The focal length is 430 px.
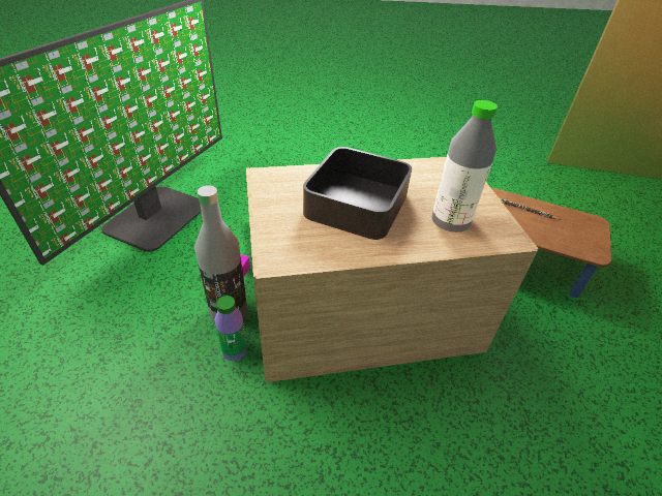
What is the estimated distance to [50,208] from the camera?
0.808 m

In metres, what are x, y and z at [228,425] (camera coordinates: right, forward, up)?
(-0.170, 0.708, -0.293)

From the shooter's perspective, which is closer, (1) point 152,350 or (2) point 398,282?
(2) point 398,282

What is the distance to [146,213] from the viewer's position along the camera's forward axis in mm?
1060

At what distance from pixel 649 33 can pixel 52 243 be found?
58.44 inches

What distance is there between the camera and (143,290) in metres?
0.912

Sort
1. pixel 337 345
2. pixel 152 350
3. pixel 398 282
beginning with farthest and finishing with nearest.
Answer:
pixel 152 350 > pixel 337 345 > pixel 398 282

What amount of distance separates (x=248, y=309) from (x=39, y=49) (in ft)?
1.893

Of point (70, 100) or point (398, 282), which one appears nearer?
point (398, 282)

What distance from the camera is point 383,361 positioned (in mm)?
791

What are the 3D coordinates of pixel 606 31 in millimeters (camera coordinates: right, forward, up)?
(716, 1115, 563)

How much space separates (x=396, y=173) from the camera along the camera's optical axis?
741 mm

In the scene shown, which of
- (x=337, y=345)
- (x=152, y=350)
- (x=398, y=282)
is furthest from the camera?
(x=152, y=350)

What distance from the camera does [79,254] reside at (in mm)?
983

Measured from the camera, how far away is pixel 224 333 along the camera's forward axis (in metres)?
0.741

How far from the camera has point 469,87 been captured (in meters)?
1.822

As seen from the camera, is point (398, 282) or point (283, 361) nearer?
point (398, 282)

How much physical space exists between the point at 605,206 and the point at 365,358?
90.5cm

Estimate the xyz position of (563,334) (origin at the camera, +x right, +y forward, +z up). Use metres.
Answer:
(0.475, 0.878, -0.177)

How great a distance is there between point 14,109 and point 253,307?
53.3 centimetres

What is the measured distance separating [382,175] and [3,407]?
2.453 ft

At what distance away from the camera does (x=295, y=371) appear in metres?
0.761

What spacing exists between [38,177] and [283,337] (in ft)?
1.736
